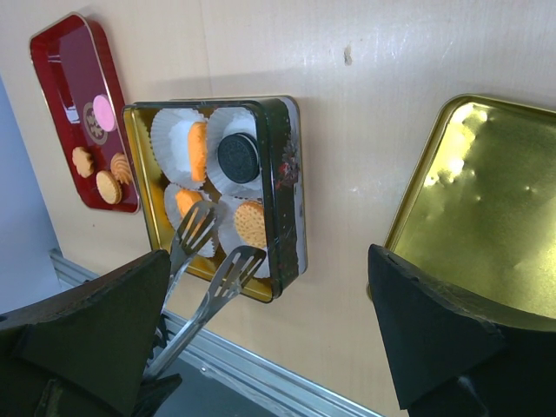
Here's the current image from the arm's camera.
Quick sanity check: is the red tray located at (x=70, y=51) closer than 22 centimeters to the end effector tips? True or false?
False.
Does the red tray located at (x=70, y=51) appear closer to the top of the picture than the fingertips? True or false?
True.
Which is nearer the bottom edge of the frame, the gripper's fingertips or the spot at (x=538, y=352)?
The spot at (x=538, y=352).
